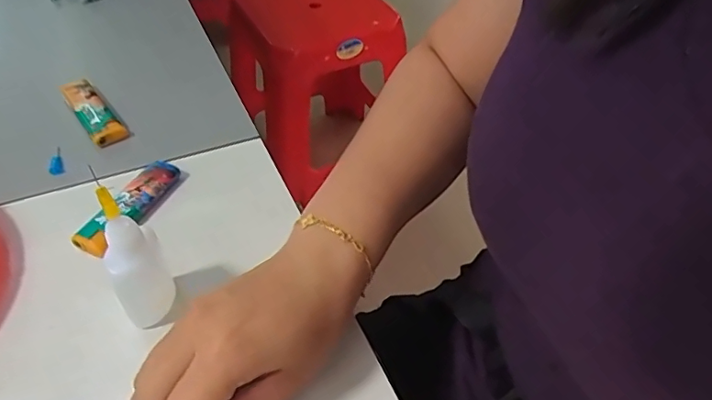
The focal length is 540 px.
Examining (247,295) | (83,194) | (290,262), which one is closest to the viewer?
(247,295)

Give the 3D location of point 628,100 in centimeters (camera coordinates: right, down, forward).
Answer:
(8.6, -3.1, 17.0)

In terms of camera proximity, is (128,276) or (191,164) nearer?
(128,276)

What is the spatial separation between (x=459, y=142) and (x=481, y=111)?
12.4 centimetres

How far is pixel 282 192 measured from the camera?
1.314 ft

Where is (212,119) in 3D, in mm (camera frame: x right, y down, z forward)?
(-358, -200, 1341)

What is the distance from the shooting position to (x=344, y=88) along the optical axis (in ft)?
5.455

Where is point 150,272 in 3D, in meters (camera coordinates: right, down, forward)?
(-0.105, 0.037, 0.275)

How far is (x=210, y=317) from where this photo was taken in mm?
230

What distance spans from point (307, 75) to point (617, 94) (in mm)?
967

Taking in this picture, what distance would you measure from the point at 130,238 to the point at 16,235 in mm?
130

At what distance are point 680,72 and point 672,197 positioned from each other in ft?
0.124

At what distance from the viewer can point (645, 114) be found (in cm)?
16.5

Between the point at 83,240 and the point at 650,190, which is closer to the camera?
the point at 650,190

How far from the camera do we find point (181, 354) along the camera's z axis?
0.748ft

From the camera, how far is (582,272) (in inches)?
7.07

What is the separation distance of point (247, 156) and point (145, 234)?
14.1 centimetres

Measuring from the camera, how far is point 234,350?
221 mm

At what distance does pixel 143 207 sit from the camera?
342 millimetres

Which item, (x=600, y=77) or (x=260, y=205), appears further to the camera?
(x=260, y=205)

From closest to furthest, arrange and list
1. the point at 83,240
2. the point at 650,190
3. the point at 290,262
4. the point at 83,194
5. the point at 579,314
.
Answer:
the point at 650,190 → the point at 579,314 → the point at 290,262 → the point at 83,240 → the point at 83,194

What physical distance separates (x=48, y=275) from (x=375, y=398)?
20.7 centimetres

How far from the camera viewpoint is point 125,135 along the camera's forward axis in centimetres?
39.6
